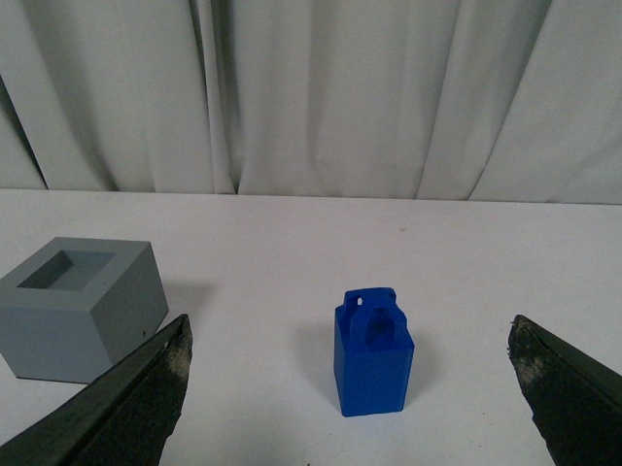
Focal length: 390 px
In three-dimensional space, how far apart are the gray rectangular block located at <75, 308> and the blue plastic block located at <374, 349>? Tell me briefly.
About 203 mm apart.
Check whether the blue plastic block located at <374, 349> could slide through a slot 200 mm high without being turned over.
Yep
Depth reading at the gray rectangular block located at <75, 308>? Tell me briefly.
Estimated at 261 mm.
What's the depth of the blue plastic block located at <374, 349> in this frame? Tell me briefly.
248 mm or so.
